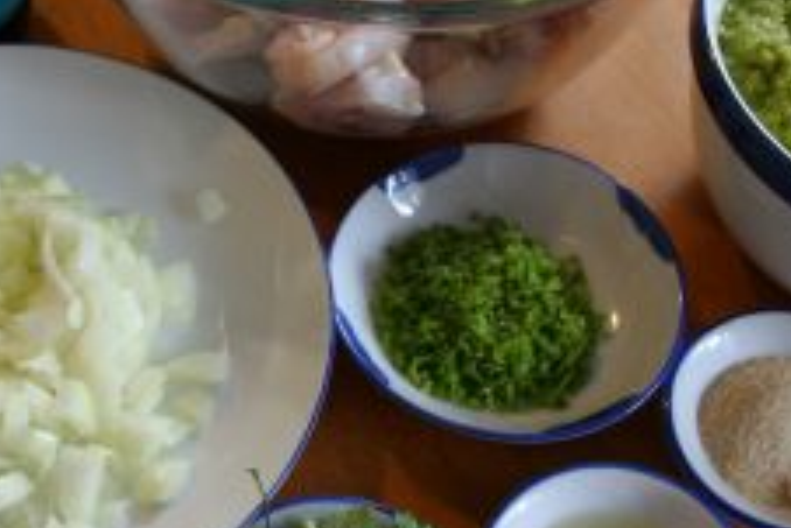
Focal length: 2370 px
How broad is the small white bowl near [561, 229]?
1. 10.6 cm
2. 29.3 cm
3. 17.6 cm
1

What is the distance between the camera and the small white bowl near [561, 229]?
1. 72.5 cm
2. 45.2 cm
1

